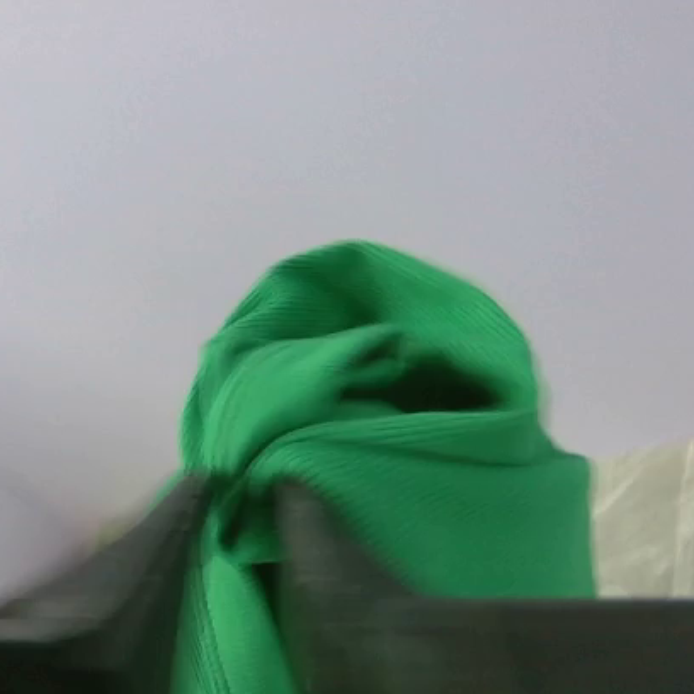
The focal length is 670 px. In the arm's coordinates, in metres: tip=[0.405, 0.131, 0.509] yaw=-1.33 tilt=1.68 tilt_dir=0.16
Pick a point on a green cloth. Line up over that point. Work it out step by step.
Green cloth: pixel (366, 378)
Going straight down, the gripper lands at: (241, 488)
Error right in the image ≈ 0.034 m
Error up in the image ≈ 0.015 m
Image right, in the arm's axes = (cos(yaw), sin(yaw)) = (cos(-1.33), sin(-1.33)) = (0.238, -0.971)
Image up, in the arm's axes = (-sin(yaw), cos(yaw)) = (0.971, 0.238)
Move = error right * image right + error up * image up = 0.034 * (0.238, -0.971) + 0.015 * (0.971, 0.238) = (0.023, -0.029) m
Target = tip + move = (0.405, 0.131) + (0.023, -0.029) = (0.428, 0.102) m
Distance to move = sqrt(0.023^2 + (-0.029)^2) = 0.037 m
Lined up already (within 0.02 m)? 0.037 >= 0.02, so no
